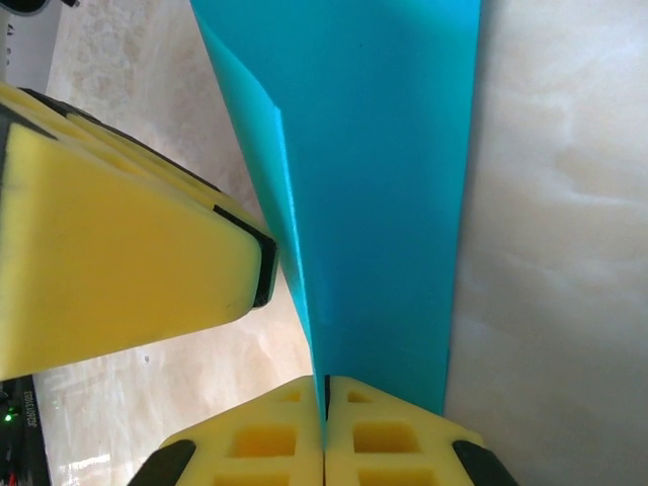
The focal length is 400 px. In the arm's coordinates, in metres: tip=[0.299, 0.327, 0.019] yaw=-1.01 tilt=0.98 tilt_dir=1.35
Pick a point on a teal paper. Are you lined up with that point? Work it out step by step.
Teal paper: at (347, 93)
Going straight down, the gripper lands at: (352, 392)
Error right in the picture ≈ 0.011 m
Error up in the picture ≈ 0.071 m
Picture right, in the arm's axes = (cos(yaw), sin(yaw)) = (cos(-1.01), sin(-1.01)) = (0.532, -0.847)
Picture up, in the arm's axes = (-sin(yaw), cos(yaw)) = (0.847, 0.532)
Move = error right × picture right + error up × picture up = 0.011 × (0.532, -0.847) + 0.071 × (0.847, 0.532) = (0.066, 0.028) m
Goal = tip + move = (0.299, 0.327) + (0.066, 0.028) = (0.365, 0.355) m
Distance to move = √(0.066² + 0.028²) = 0.072 m
Lined up (within 0.02 m)? 0.072 ≥ 0.02, so no
